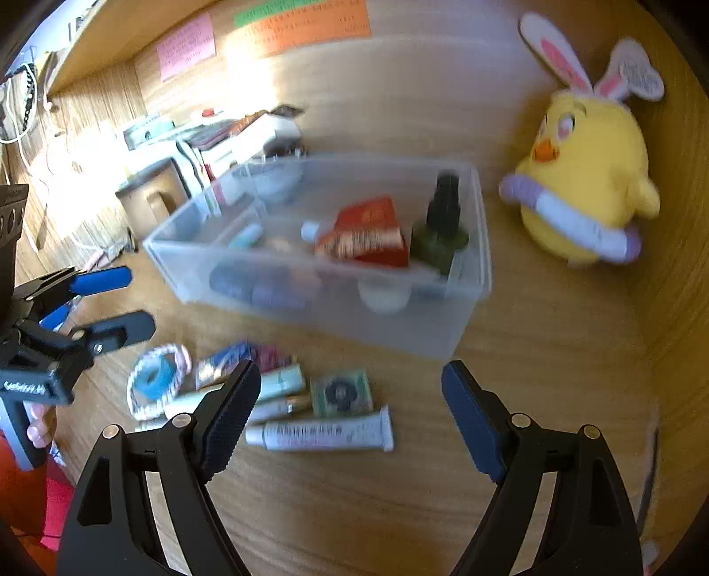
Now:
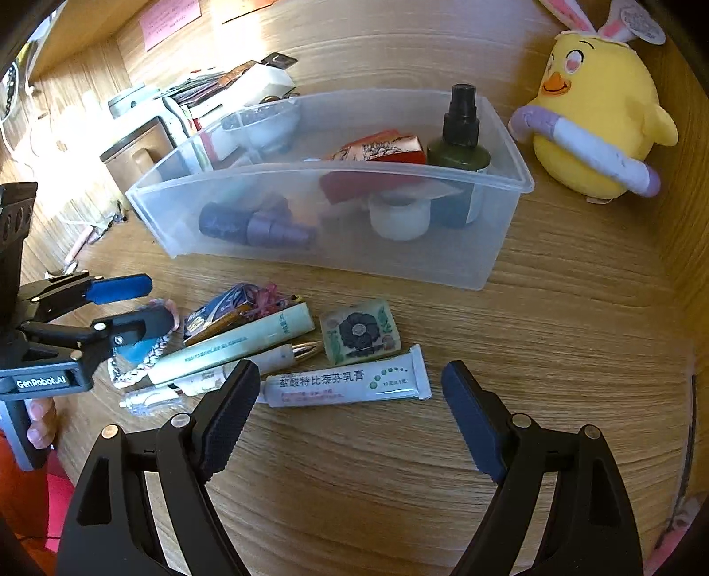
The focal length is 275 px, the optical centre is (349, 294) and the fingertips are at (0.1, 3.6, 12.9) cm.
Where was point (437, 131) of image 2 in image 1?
[423, 211]
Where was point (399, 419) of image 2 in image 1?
[371, 465]
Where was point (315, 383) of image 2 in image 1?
[304, 431]
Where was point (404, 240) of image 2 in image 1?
[386, 314]
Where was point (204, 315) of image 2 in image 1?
[213, 364]
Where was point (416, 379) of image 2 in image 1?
[382, 434]
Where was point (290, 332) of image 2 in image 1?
[286, 388]
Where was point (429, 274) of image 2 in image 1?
[405, 344]
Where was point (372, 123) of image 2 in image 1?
[368, 184]
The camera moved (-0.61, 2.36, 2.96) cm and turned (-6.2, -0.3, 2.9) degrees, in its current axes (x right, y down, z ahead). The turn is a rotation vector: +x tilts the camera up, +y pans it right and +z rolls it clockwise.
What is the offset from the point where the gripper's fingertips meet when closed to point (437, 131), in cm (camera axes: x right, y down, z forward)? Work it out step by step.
In image 1: (423, 211)
Lens distortion: too large to triangulate
Depth by eye: about 20.5 cm
Right of the camera: about 7.8 cm
Down from the camera: about -14.5 cm
Offset = (right, down, depth) - fingertips = (7.8, -14.5, 20.5) - (0.1, 3.6, 12.9) = (7.7, -18.1, 7.6) cm
Between the fingers? no
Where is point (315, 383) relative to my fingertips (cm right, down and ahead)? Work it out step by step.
In image 1: (304, 431)
Lens distortion: too large to triangulate
Depth by eye: about 11.4 cm
Right of the camera = (x - centre x) * depth / focal length = (315 - 349) * 11.4 / 275 = -1.4 cm
Down from the camera = (y - centre y) * depth / focal length = (383 - 294) * 11.4 / 275 = 3.7 cm
Offset = (right, down, depth) - fingertips = (-1.4, 3.7, 11.4) - (0.1, 3.6, 12.9) = (-1.5, 0.1, -1.5) cm
Between the fingers? yes
